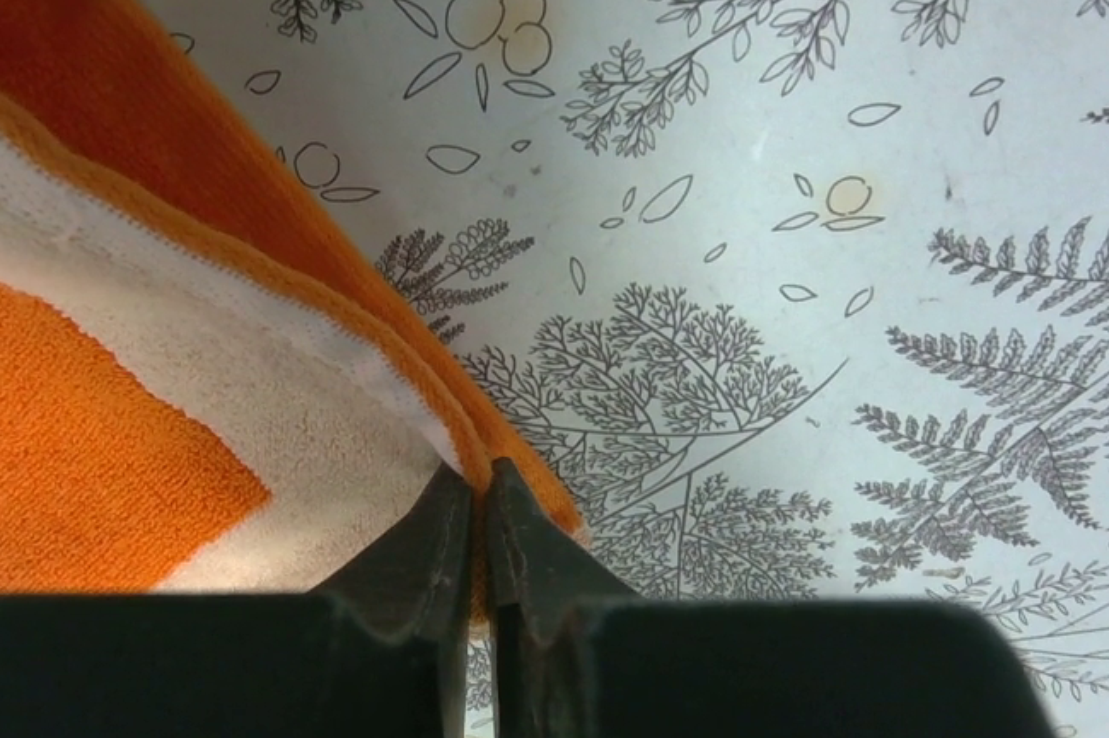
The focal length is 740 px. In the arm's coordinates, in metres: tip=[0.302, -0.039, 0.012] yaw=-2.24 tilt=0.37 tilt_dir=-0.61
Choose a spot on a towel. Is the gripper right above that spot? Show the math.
Towel: pixel (108, 391)
Where the gripper would land: (482, 435)
Gap right in the picture ≈ -0.076 m
Gap up in the picture ≈ 0.014 m
Picture right, in the arm's axes = (cos(yaw), sin(yaw)) = (cos(-2.24), sin(-2.24)) = (-0.620, -0.784)
Picture up, in the arm's axes = (-sin(yaw), cos(yaw)) = (0.784, -0.620)
Move = gap right × picture right + gap up × picture up = -0.076 × (-0.620, -0.784) + 0.014 × (0.784, -0.620) = (0.058, 0.051) m
Goal = tip + move = (0.302, -0.039) + (0.058, 0.051) = (0.360, 0.012) m
Length of the move = √(0.058² + 0.051²) = 0.077 m
Lined up (within 0.02 m)? 0.077 ≥ 0.02, so no
